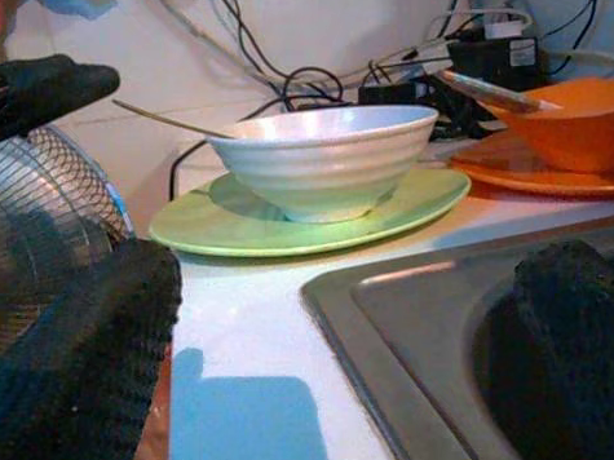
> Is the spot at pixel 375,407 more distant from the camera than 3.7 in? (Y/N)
Y
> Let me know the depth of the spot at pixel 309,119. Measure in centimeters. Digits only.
43.1
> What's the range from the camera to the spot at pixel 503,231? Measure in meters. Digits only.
0.312
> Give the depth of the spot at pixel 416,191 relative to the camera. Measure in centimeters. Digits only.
37.3
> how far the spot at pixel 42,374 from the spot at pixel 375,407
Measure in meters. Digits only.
0.125
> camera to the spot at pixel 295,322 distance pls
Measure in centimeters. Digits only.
24.3
